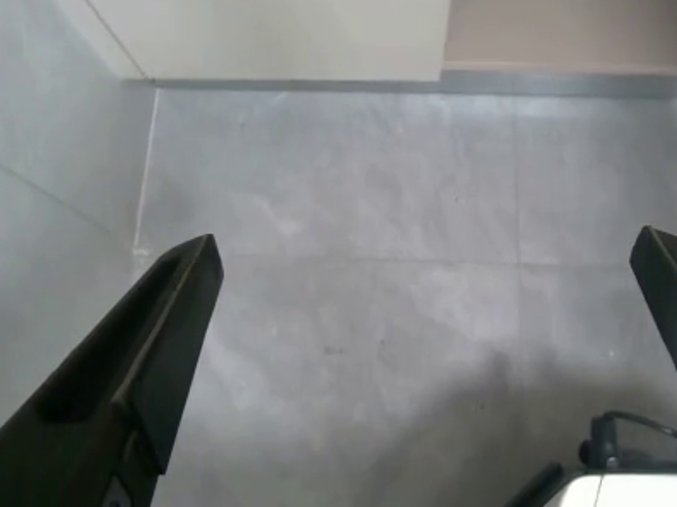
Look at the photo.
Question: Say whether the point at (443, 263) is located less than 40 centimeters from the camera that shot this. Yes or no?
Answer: No

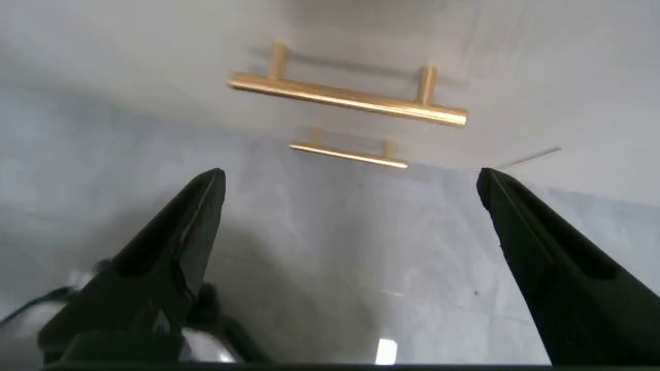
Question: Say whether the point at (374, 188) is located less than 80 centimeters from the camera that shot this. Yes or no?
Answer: Yes

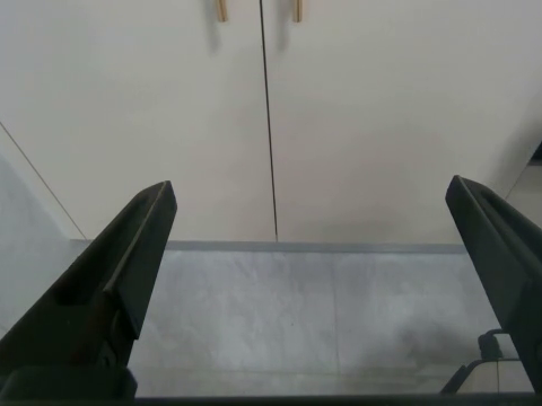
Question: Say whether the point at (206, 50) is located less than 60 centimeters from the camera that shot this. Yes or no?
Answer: Yes

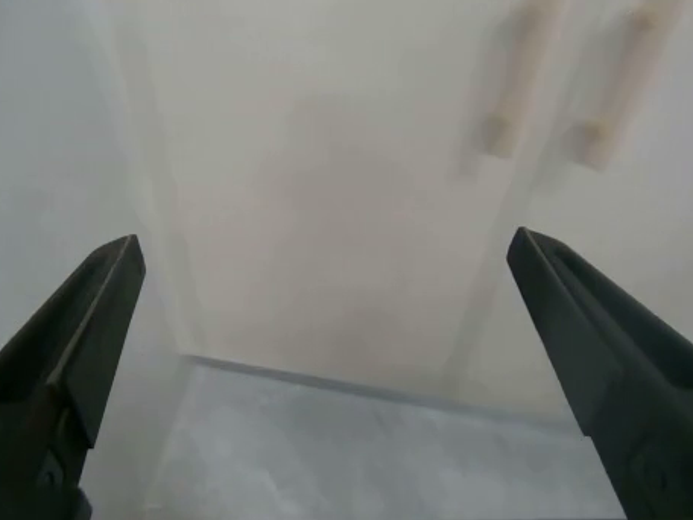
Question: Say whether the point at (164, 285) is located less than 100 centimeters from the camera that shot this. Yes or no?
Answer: Yes

